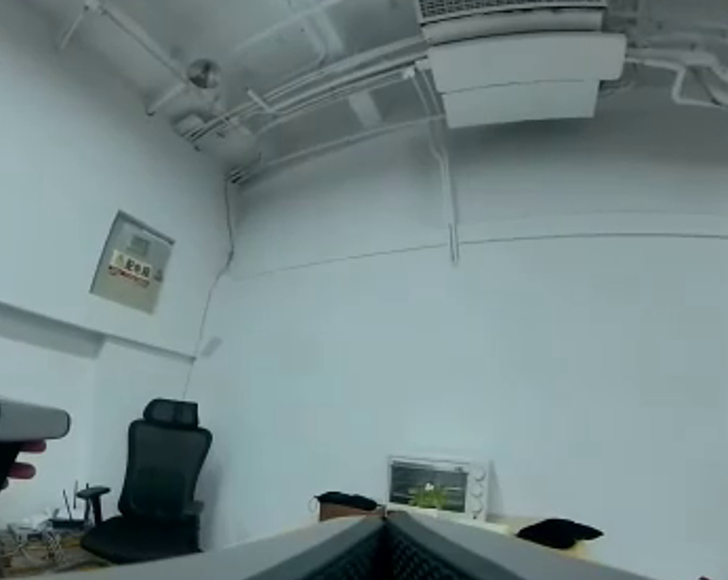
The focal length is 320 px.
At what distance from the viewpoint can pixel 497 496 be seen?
1130mm

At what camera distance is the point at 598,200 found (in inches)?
59.33

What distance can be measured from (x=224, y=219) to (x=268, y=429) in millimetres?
1688

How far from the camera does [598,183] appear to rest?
1546mm

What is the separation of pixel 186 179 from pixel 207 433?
1819 millimetres

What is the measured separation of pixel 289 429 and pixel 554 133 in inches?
95.79

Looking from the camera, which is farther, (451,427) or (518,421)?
(451,427)

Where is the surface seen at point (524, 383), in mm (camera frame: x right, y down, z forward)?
(734, 403, 1296)

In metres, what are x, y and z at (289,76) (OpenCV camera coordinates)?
(-0.481, -1.389, 1.950)

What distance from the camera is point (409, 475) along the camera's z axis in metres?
1.105

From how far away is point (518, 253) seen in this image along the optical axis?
1.572m

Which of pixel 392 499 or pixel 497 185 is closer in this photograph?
pixel 392 499

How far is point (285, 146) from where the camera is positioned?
103.00 inches

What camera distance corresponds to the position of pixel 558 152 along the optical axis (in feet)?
5.676

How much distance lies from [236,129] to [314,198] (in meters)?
0.775

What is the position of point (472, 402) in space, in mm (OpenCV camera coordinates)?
(505, 510, 1357)

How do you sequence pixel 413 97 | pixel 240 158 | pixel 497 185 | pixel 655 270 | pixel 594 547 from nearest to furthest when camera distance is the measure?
1. pixel 594 547
2. pixel 655 270
3. pixel 497 185
4. pixel 413 97
5. pixel 240 158

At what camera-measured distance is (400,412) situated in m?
1.475

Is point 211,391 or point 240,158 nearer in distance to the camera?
point 211,391

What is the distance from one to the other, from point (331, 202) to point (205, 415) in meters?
1.742

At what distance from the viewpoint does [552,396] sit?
1222 millimetres

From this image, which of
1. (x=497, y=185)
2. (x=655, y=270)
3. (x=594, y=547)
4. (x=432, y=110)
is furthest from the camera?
(x=432, y=110)

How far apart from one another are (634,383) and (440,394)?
90.4 cm
